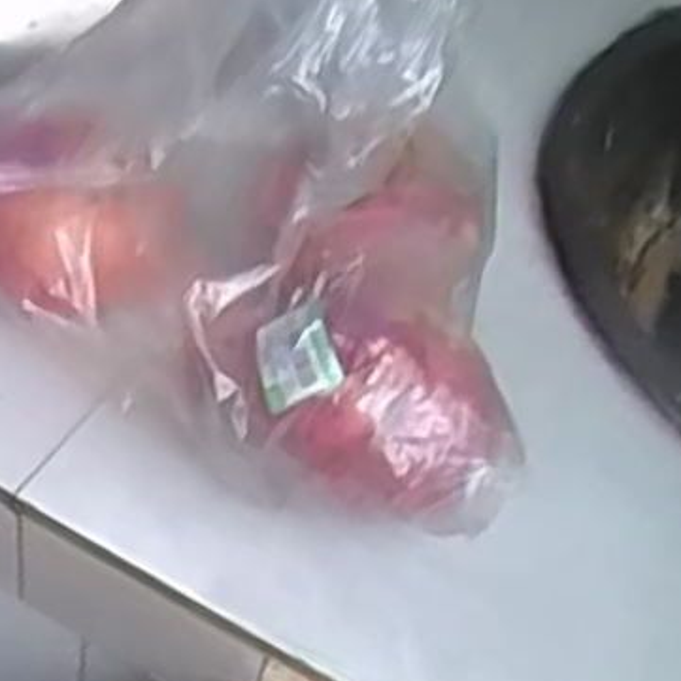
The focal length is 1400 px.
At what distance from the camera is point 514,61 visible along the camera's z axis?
2.355 feet

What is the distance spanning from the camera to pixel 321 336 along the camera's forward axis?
0.493 m

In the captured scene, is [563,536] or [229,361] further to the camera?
[563,536]

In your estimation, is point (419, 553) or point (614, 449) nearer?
point (419, 553)

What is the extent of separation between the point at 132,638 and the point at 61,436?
0.279 feet

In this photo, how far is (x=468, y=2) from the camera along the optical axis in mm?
547

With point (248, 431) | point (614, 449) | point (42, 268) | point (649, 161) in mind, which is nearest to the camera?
point (248, 431)

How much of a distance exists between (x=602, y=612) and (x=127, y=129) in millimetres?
269

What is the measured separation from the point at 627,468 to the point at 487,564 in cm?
8.4

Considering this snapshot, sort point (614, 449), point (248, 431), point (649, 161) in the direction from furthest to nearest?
point (649, 161), point (614, 449), point (248, 431)

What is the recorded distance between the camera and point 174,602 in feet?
1.731

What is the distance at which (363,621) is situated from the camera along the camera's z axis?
0.524 m

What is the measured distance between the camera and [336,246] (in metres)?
0.512

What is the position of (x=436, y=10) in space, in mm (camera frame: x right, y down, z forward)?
(37, -129, 545)

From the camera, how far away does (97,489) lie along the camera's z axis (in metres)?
0.542

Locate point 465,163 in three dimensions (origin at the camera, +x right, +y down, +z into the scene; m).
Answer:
(0.051, -0.074, 0.585)

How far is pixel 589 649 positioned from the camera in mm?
536

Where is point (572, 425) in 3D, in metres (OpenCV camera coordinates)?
(0.100, 0.036, 0.619)

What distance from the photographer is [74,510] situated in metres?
0.533

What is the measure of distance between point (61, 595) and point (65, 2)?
0.282 metres

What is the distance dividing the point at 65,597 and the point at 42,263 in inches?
5.36

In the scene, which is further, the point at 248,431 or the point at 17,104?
the point at 17,104

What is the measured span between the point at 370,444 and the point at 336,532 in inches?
2.82
